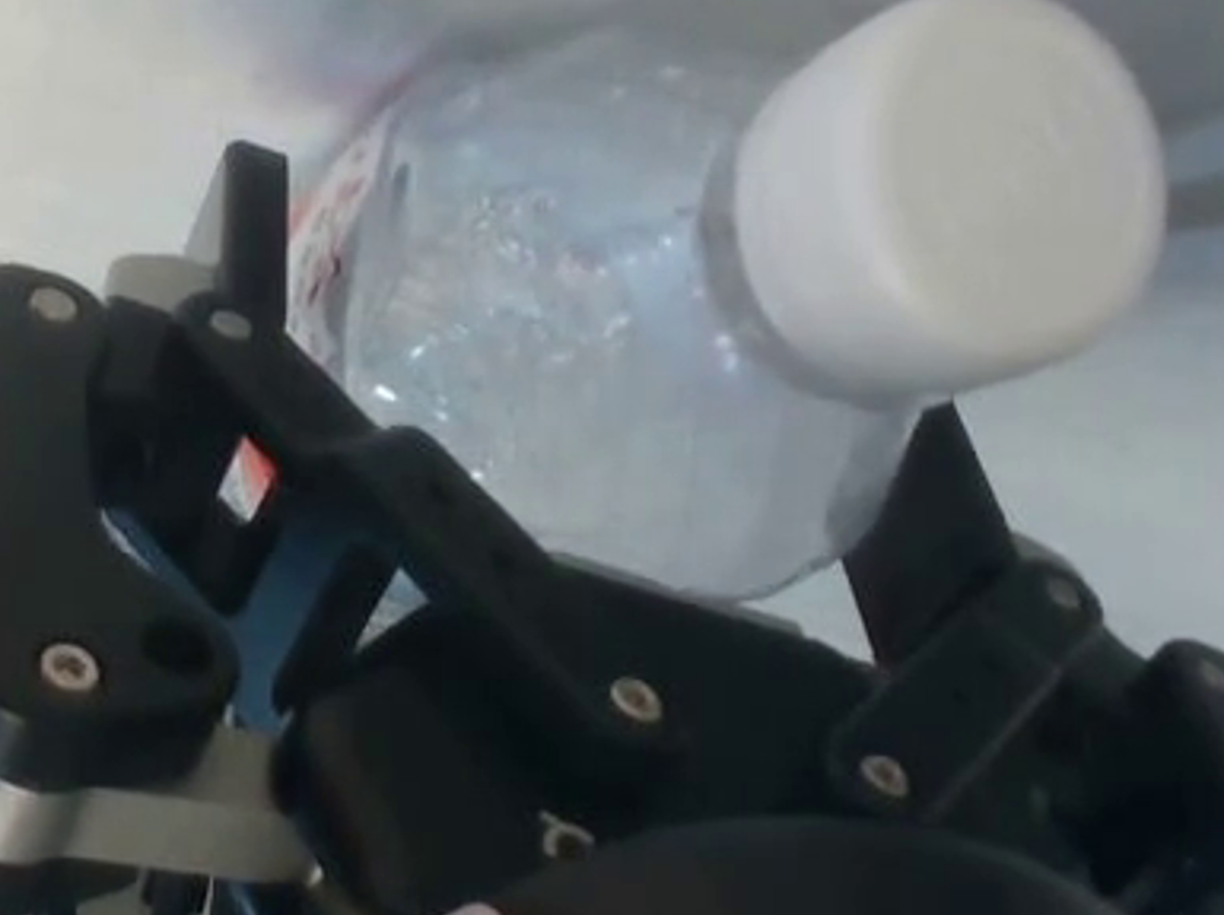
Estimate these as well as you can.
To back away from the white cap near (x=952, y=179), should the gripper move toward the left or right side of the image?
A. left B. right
A
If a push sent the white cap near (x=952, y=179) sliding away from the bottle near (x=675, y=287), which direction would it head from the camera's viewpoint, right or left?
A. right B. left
A
